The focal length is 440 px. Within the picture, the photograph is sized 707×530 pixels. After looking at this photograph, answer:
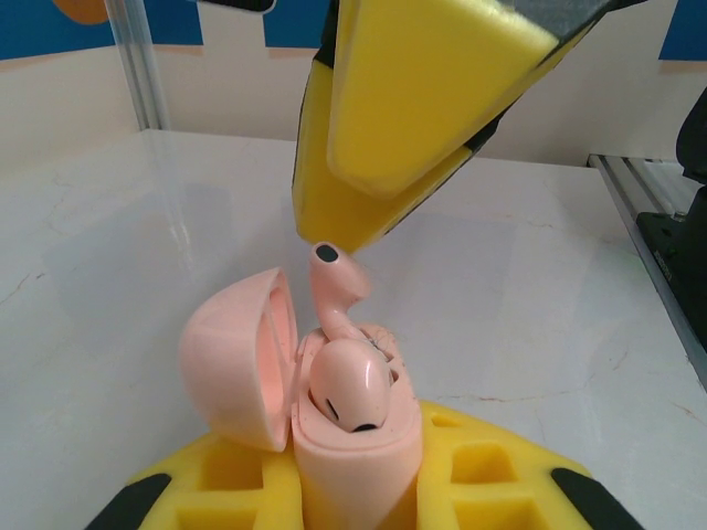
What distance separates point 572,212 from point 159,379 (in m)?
0.415

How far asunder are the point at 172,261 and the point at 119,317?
0.257ft

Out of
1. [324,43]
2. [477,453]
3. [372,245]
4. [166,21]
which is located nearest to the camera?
[477,453]

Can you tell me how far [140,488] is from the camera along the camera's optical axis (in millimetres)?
63

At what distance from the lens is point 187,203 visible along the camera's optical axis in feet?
1.566

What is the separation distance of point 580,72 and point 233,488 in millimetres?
656

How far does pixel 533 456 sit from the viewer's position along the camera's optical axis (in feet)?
0.226

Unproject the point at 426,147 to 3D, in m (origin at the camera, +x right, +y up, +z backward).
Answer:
(0.013, 0.021, -0.078)

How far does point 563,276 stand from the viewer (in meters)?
0.351

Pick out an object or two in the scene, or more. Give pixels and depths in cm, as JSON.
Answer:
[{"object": "lid", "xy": [238, 359], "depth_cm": 6.4}]

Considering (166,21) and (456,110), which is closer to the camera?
(456,110)

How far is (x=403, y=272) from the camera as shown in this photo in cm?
35.9

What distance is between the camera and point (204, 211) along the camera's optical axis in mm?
458

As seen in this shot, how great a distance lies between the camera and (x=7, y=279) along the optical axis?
13.77 inches

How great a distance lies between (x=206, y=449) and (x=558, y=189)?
0.520 metres

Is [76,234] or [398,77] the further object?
[76,234]

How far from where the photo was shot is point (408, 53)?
73mm

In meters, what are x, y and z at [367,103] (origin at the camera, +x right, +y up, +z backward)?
(0.002, 0.028, -0.076)
